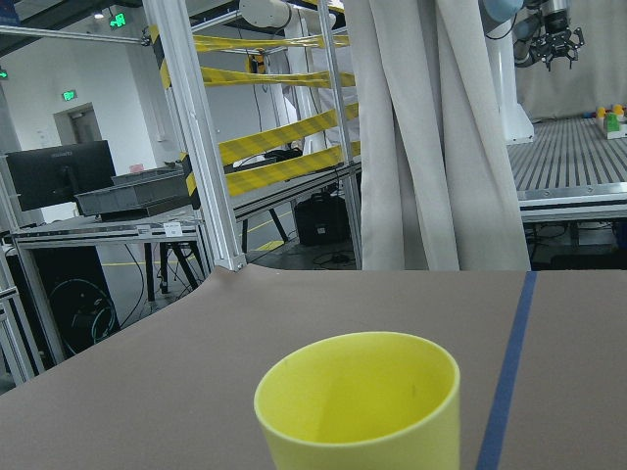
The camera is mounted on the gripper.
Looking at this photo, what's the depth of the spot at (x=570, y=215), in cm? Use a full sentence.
The spot at (x=570, y=215) appears at a camera distance of 97.2 cm.
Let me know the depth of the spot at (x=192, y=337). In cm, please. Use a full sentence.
The z-distance from the camera to the spot at (x=192, y=337) is 46.6 cm.
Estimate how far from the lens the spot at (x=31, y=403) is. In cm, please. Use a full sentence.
In this image, the depth of the spot at (x=31, y=403) is roughly 38.8 cm.
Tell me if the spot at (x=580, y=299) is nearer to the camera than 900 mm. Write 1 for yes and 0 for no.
1
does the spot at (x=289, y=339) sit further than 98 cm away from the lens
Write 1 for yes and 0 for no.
0
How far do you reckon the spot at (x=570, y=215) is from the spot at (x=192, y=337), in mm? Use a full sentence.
Measured in 3D, the distance from the spot at (x=570, y=215) to the spot at (x=192, y=337) is 855 mm.
